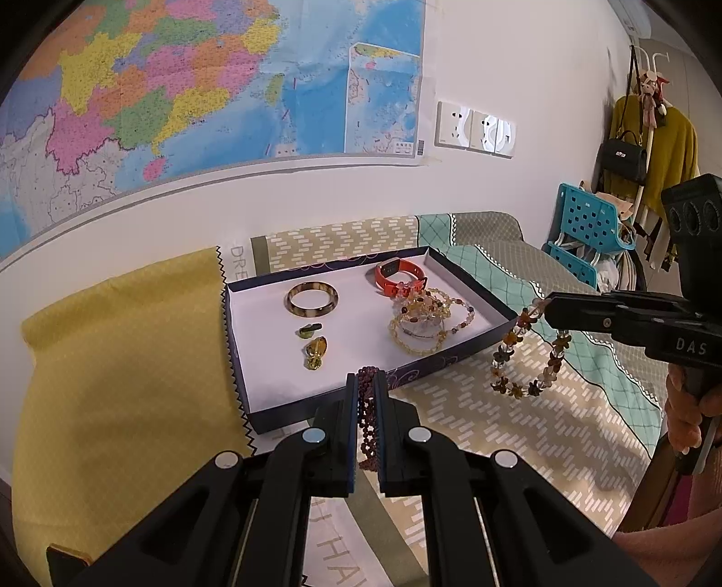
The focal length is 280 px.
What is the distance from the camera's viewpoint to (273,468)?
61mm

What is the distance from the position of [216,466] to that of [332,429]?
0.039m

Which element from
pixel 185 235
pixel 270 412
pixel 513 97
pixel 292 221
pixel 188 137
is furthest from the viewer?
pixel 513 97

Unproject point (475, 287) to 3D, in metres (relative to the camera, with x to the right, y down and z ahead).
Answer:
(0.150, -0.009, 0.345)

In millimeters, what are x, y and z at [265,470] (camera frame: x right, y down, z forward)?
(-26, 47, 61)

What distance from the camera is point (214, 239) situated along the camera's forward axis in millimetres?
363

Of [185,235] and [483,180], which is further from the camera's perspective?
[483,180]

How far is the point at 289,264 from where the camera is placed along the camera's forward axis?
0.413 meters

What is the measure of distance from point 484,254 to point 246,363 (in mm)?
429

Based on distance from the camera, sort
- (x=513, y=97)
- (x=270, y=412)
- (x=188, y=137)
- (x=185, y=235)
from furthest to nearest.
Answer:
(x=513, y=97) → (x=185, y=235) → (x=188, y=137) → (x=270, y=412)

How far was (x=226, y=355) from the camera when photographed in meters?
0.257

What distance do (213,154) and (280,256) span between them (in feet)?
0.598

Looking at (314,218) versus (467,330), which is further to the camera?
(314,218)

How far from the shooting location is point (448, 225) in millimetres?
530

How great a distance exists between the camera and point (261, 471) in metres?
0.066

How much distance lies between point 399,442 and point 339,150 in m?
0.407

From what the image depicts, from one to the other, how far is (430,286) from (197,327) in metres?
0.306

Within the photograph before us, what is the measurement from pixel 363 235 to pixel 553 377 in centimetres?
36.3

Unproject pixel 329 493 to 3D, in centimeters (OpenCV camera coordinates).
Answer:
(-0.9, 5.6, 6.3)

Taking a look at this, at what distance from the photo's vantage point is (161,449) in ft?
0.526

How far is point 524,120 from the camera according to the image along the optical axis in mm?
499

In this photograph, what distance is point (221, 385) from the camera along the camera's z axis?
22.6cm
